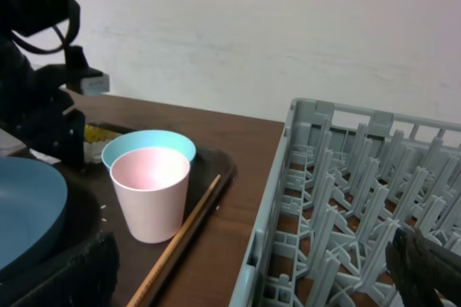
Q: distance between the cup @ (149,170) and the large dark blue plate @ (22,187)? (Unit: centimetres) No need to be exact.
16 cm
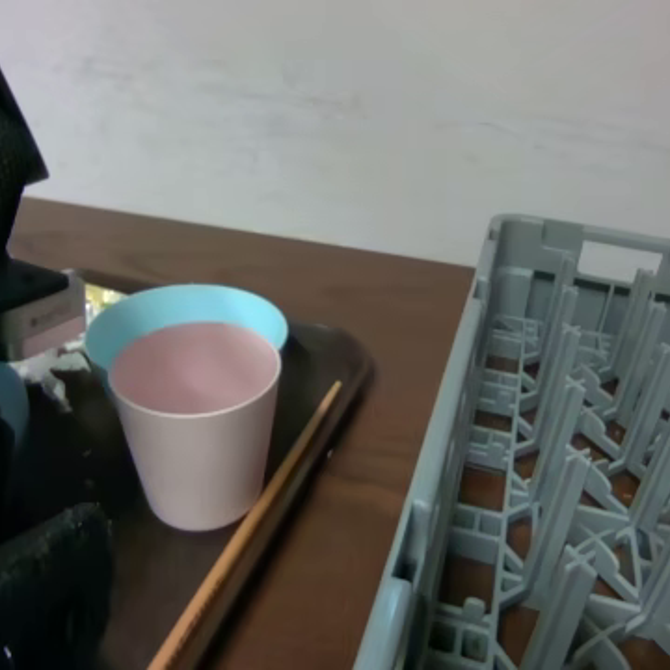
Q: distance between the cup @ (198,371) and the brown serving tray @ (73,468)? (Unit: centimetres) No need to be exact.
9 cm
